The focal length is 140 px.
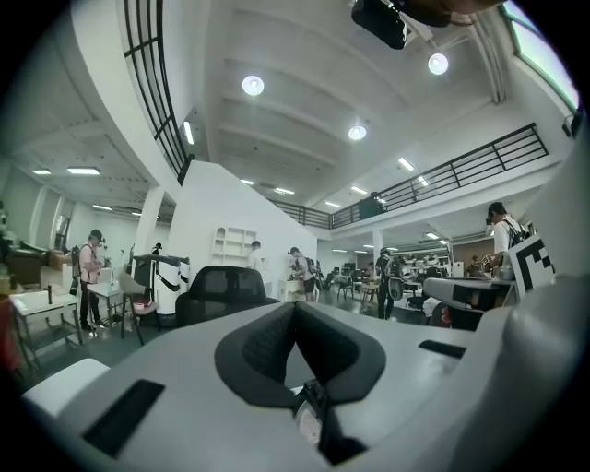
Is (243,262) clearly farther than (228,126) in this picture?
No

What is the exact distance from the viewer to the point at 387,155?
4.468 meters

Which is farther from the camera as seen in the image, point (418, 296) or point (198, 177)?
point (198, 177)

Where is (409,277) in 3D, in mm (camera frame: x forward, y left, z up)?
(3257, -3363, -1295)

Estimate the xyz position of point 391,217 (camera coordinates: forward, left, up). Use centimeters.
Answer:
(402.0, -320.4, 53.0)

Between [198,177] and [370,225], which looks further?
[370,225]

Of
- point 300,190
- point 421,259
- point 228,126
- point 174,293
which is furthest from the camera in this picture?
point 300,190

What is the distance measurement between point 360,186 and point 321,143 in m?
2.702

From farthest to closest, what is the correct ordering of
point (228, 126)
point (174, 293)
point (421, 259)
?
point (228, 126), point (421, 259), point (174, 293)

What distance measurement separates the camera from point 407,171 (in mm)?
4208

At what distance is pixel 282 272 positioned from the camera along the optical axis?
148.17 inches

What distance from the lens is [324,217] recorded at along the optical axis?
6.907m

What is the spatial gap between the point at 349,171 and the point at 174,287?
729.0cm

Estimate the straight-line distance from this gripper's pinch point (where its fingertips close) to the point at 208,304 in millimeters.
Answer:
678

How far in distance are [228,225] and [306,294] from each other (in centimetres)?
274.0

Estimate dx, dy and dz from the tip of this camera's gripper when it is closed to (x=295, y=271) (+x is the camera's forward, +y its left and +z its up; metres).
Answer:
(3.681, -0.049, -1.008)

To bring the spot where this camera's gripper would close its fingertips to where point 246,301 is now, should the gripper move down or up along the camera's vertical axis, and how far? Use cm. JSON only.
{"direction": "down", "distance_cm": 27.7}

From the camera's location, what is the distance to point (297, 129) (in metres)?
4.988

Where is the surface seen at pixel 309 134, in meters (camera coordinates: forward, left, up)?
(5.163, -0.671, 4.194)

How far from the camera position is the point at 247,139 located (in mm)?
5306

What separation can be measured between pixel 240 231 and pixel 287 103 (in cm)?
482.3

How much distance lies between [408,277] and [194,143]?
8.631 meters

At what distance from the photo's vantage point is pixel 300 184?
777.5cm

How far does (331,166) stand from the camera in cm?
662.4

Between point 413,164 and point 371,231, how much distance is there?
307.6cm

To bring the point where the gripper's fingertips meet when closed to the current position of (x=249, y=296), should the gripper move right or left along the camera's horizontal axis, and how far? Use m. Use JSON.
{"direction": "left", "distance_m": 0.219}

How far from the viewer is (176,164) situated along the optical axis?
118.30 inches
